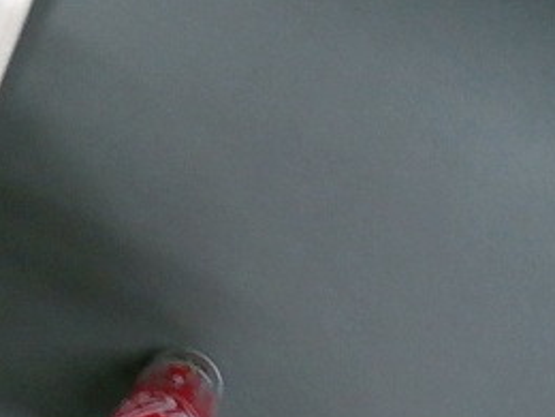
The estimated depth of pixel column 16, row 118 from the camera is 51.0cm.
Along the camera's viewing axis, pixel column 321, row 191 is 50.4cm out.
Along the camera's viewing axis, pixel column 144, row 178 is 51.0cm out.
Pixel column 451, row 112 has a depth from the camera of 49.4cm.
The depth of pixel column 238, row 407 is 52.8cm.
